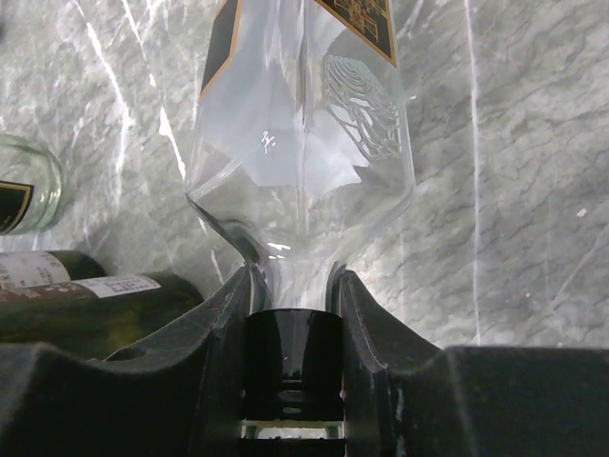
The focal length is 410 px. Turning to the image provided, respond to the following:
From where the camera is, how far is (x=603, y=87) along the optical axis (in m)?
0.196

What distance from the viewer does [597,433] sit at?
0.029 metres

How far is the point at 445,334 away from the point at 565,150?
0.113 m

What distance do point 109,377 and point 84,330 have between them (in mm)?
177

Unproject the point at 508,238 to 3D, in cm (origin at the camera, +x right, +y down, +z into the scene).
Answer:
(10.7, 0.5, 21.3)

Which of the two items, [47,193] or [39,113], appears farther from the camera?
[39,113]

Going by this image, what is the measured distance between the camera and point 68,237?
34.7cm

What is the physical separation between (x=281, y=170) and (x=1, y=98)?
38.6cm

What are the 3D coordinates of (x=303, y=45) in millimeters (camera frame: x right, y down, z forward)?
(0, -61, 138)

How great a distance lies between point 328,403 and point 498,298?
139 millimetres

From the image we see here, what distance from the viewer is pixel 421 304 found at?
230 millimetres

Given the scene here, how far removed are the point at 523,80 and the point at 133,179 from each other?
0.888 ft

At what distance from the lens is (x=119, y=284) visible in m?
0.239

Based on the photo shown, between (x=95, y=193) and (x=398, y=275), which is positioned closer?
(x=398, y=275)

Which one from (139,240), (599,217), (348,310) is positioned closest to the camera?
(348,310)

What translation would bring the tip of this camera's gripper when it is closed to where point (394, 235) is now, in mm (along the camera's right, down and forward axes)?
(54, -14, 87)

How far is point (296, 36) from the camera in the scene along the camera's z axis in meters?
0.138

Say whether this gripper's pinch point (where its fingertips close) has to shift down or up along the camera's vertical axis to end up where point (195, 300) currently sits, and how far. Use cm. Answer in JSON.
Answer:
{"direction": "down", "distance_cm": 3.0}

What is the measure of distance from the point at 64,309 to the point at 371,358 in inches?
7.01

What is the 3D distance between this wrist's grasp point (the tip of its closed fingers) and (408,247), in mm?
105

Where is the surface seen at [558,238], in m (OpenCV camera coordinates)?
(0.128, 0.005, 0.204)

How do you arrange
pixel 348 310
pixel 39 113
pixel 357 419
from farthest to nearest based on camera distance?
pixel 39 113 → pixel 348 310 → pixel 357 419

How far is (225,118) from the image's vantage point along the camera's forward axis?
0.147 metres

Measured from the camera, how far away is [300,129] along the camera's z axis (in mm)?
136

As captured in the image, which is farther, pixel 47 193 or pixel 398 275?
pixel 47 193

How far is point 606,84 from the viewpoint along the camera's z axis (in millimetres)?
196

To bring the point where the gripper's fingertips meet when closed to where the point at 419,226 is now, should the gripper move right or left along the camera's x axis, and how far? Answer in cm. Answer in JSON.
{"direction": "right", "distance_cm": 6.7}
